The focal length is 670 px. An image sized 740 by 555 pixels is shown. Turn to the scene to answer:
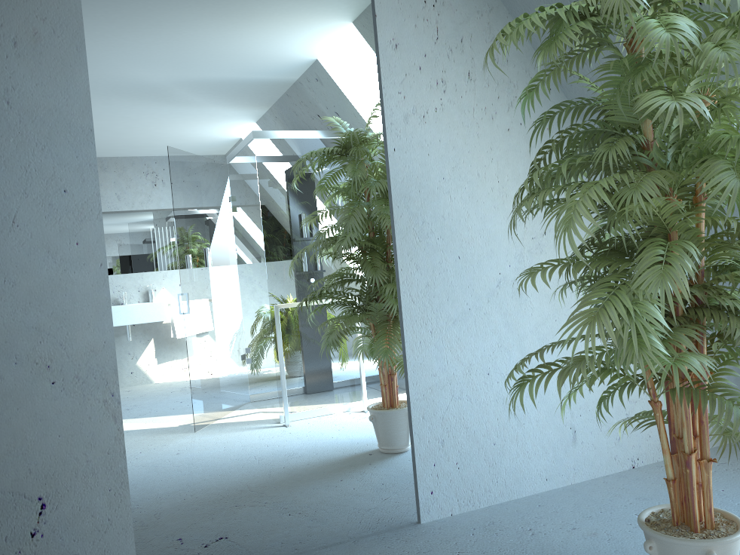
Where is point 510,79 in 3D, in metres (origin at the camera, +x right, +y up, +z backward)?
(0.62, 0.88, -2.95)

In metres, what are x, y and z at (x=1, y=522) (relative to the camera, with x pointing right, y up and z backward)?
(-1.20, -0.79, -2.17)

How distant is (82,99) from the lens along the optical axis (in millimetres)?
2290

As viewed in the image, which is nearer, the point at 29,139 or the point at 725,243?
the point at 725,243

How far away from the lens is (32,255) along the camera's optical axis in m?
2.22

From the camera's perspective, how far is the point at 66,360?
2256 mm

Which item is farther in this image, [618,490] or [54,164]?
[618,490]

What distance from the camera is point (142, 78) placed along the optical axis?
238cm

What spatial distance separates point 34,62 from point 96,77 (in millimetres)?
194

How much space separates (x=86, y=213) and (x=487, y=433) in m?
1.82

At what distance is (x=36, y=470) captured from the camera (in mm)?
2216

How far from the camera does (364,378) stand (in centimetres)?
268

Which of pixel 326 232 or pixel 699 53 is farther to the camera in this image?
pixel 326 232

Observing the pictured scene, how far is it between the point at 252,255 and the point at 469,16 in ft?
4.59

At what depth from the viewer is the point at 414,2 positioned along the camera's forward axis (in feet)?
9.11

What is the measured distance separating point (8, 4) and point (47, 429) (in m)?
1.41

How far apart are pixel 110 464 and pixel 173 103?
1.29 metres

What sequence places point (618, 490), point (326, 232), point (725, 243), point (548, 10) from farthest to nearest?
point (618, 490)
point (326, 232)
point (725, 243)
point (548, 10)

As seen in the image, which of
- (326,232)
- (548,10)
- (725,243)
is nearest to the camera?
(548,10)

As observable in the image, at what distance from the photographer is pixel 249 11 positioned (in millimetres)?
2531

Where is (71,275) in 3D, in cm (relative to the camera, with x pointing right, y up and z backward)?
(-101, 1, -227)

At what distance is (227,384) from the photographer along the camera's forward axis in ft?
8.12

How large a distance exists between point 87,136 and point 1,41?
0.39 m
